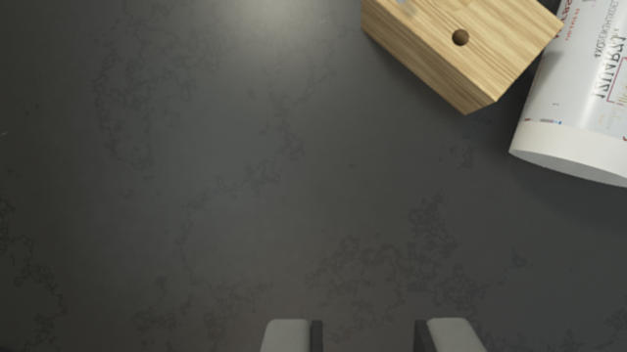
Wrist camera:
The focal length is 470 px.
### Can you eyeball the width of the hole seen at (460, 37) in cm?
0.8 centimetres

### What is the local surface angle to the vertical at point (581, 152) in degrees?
70°

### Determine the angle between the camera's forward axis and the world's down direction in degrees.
6°

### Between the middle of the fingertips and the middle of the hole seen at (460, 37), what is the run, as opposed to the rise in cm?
10.4 centimetres

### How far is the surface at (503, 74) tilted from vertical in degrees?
90°

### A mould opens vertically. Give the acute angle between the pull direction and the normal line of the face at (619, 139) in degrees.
5°

